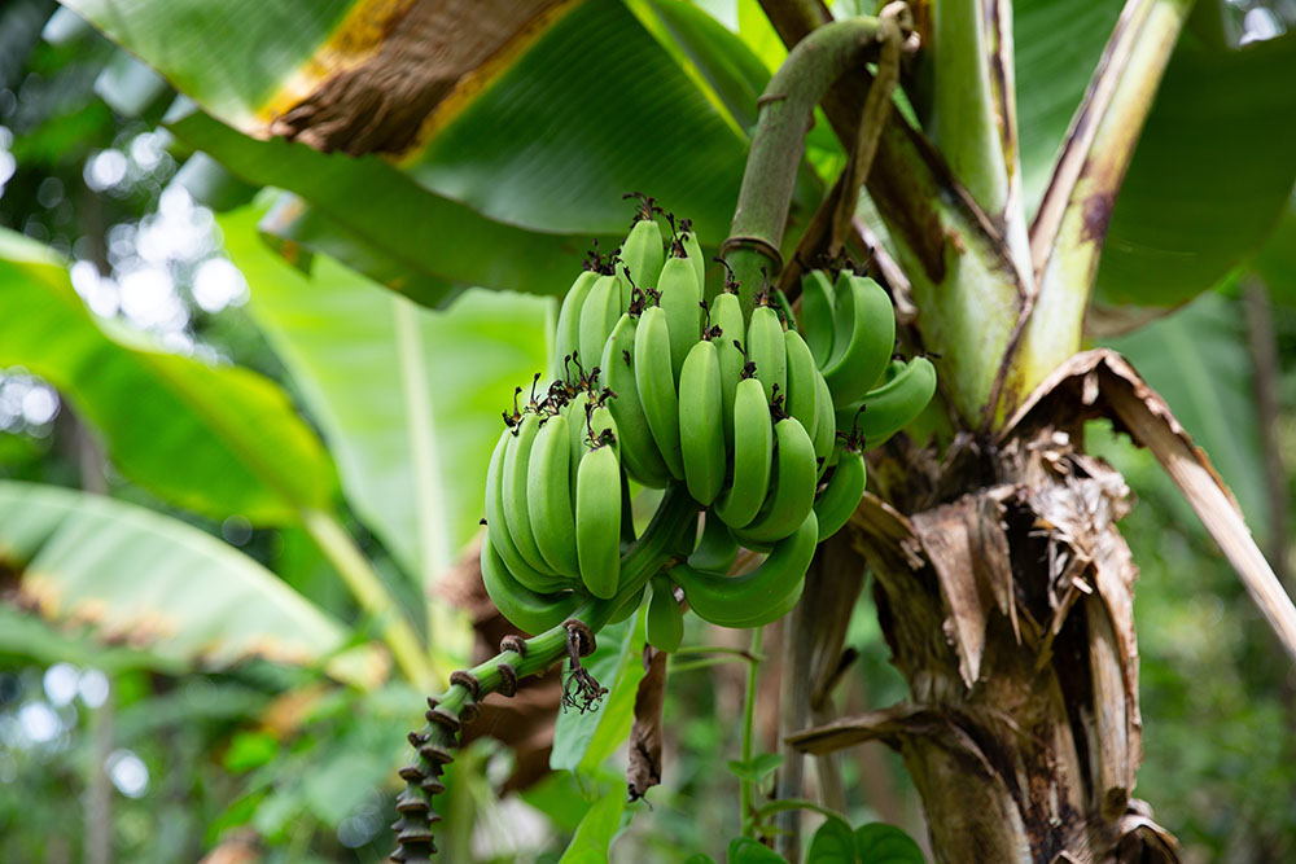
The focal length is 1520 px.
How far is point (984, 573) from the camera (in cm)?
149.9
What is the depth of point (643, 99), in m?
1.871
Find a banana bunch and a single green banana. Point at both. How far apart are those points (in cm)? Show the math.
Banana bunch: pixel (688, 435), depth: about 117.7 cm
Single green banana: pixel (631, 408), depth: about 121.6 cm
Gap across the image: about 4.9 cm
Depth gap = 121.6 - 117.7 = 3.9 cm
Straight-line distance = sqrt(gap across the image^2 + depth gap^2) = sqrt(4.9^2 + 3.9^2) = 6.3 cm
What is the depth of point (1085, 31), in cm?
200.8
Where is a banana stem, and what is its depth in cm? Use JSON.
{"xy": [788, 145], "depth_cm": 134.1}
